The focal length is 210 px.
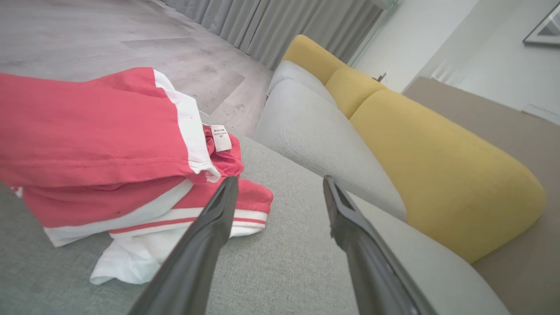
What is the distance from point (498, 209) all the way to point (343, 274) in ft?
2.323

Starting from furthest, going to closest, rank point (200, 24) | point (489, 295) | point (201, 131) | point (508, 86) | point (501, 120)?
point (200, 24), point (508, 86), point (501, 120), point (489, 295), point (201, 131)

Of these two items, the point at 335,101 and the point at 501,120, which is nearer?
the point at 501,120

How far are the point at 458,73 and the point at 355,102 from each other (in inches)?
32.43

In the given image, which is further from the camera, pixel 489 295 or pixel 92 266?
pixel 489 295

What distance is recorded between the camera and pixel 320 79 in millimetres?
2619

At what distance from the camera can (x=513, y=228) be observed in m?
0.676

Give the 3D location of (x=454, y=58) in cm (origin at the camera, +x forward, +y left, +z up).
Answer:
(158.5, -133.8, 83.1)

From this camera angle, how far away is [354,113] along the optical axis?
5.468ft

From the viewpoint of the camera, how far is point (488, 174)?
2.107 ft

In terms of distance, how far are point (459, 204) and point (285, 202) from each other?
2.228 feet

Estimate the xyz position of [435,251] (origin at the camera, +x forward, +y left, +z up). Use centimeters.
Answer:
(49.6, -36.9, -20.2)

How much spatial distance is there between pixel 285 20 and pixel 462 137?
10.132 ft

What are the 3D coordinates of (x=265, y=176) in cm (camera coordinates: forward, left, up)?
(34.6, 2.4, -1.6)

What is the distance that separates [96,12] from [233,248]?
2.085 meters

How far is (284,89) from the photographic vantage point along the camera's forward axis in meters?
1.221

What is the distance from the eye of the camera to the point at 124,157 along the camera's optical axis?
14.4 cm

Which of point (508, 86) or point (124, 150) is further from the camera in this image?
point (508, 86)

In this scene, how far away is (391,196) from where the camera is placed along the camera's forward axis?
0.747 m

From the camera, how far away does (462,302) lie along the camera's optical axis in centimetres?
37.5

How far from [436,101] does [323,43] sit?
234.9 cm

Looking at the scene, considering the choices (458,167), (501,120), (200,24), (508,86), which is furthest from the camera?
(200,24)

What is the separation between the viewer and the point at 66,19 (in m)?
1.131
